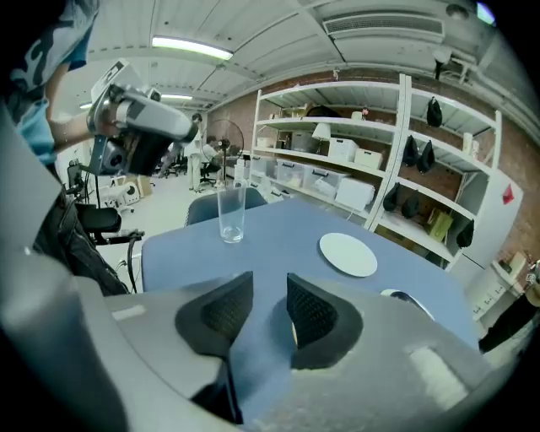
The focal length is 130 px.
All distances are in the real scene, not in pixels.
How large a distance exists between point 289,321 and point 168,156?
0.280 m

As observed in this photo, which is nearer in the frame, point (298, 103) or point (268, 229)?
point (268, 229)

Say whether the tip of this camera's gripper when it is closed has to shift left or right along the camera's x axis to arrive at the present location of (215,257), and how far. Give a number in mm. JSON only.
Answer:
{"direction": "left", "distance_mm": 102}

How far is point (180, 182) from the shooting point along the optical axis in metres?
3.051

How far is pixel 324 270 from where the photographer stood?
237mm

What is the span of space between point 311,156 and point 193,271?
4.950 ft

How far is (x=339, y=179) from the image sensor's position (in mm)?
1146

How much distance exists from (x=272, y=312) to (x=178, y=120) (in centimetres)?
26.2

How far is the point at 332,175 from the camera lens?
3.840 feet

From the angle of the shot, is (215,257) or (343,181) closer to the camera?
(215,257)

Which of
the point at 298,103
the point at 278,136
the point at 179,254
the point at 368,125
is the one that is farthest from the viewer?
the point at 278,136

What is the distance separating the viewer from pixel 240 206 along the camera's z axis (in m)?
0.256

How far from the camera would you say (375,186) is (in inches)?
53.41

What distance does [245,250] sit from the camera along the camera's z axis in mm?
267

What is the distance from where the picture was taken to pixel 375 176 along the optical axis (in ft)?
4.383

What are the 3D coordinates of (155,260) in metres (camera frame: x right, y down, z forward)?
(-0.224, 0.094, 0.191)

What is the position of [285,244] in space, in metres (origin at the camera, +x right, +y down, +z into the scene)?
(0.037, 0.077, 0.301)

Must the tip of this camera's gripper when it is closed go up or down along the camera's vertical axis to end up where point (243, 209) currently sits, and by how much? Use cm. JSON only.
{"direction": "up", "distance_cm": 5.8}

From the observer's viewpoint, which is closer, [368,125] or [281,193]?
[368,125]

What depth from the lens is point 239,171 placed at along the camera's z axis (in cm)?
268.0

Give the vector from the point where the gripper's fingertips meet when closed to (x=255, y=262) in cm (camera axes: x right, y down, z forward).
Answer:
(-2.2, 4.6, 13.3)

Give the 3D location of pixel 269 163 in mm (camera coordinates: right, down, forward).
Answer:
(-10, -720, 1805)

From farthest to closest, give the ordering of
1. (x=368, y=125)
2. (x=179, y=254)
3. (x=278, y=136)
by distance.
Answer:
1. (x=278, y=136)
2. (x=368, y=125)
3. (x=179, y=254)

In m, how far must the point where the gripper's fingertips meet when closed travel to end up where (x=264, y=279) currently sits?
0.120

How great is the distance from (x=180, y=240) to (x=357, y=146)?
1689 mm

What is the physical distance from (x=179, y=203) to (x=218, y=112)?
3977 mm

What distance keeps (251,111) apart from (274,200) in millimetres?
2561
